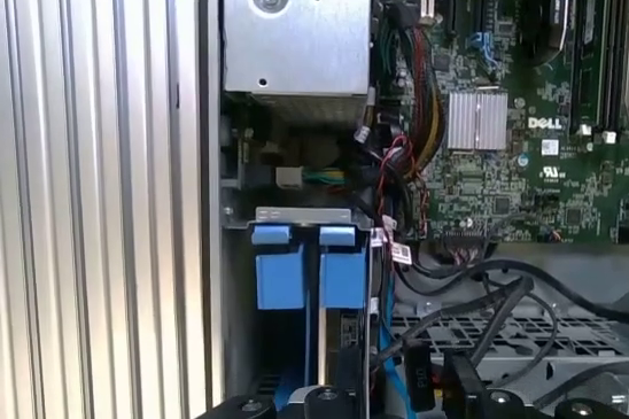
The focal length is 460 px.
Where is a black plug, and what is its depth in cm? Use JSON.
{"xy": [418, 378], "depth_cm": 16.3}
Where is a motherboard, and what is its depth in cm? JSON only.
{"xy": [517, 165], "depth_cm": 34.6}
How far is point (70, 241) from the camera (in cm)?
35.7
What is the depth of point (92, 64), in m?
0.345
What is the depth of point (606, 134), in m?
0.332
